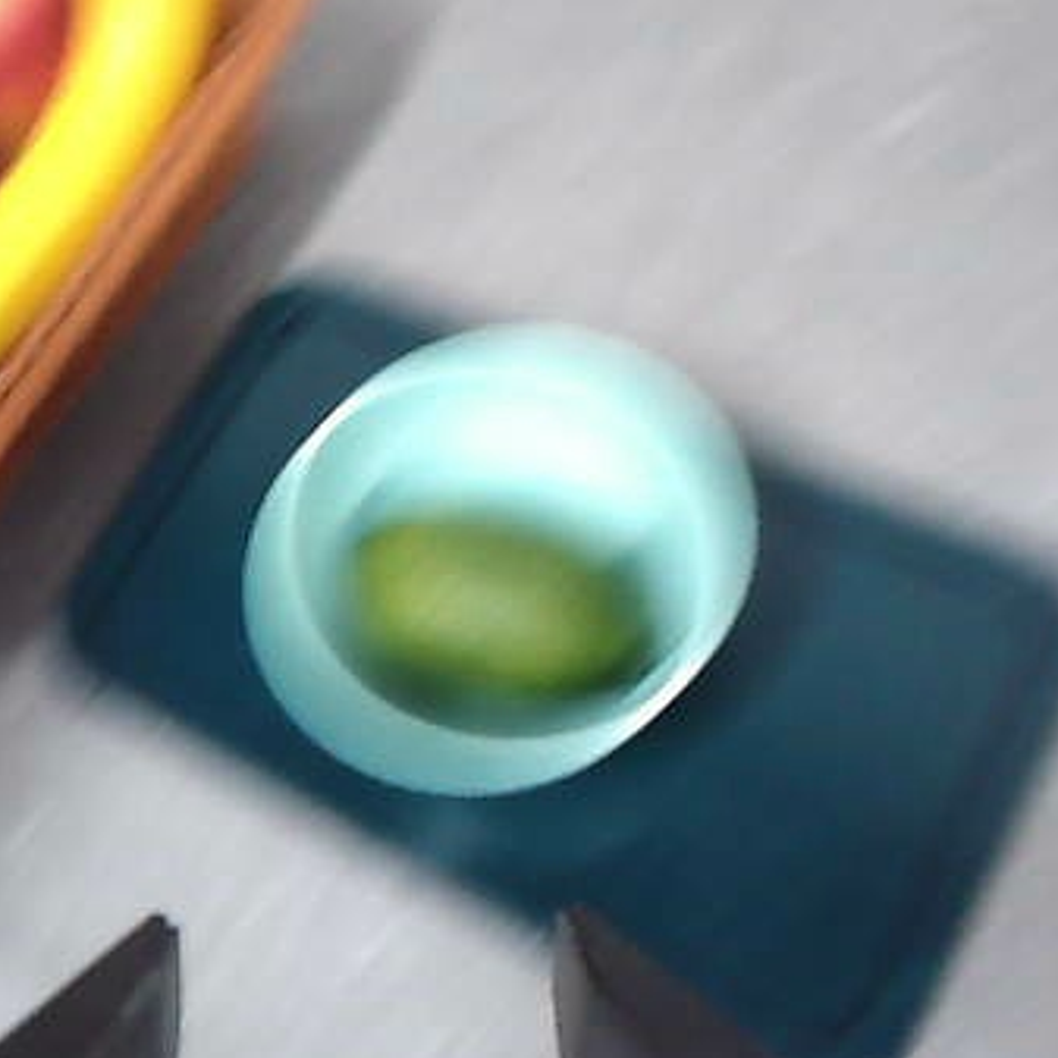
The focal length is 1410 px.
Could a parallel gripper set to 11 in close around the teal bowl located at (569, 434)? (yes/no) Yes
Distance of the dark tray located at (792, 836) relative to the teal bowl located at (569, 434) (inches)? 4.9
